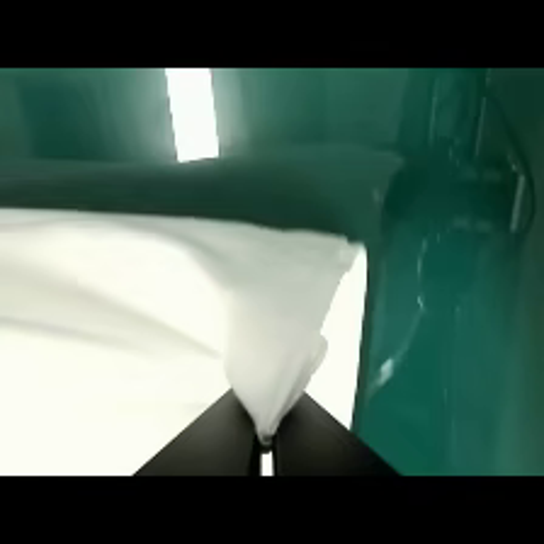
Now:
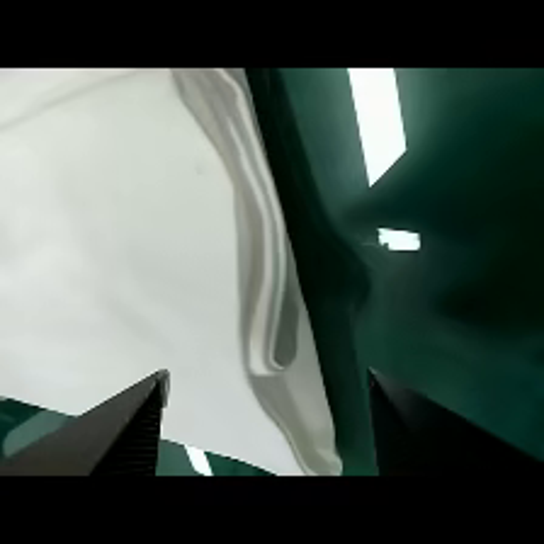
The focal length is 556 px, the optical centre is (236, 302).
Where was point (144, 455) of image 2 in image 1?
on the gripper
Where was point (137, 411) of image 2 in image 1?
on the gripper
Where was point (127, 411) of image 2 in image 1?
on the gripper
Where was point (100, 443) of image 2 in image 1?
on the gripper
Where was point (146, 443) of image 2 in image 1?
on the gripper
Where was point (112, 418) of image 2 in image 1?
on the gripper
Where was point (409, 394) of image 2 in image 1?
on the gripper
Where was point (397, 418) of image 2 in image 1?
on the gripper
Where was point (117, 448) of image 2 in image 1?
on the gripper
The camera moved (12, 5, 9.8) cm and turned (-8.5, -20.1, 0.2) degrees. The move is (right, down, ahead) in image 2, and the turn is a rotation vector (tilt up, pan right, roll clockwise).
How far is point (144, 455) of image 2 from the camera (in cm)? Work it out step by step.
In image 1: it moves with the camera, so can't triangulate
Depth ≈ 14.6 cm
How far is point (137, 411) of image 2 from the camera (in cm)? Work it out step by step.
In image 1: it moves with the camera, so can't triangulate
Depth ≈ 13.6 cm
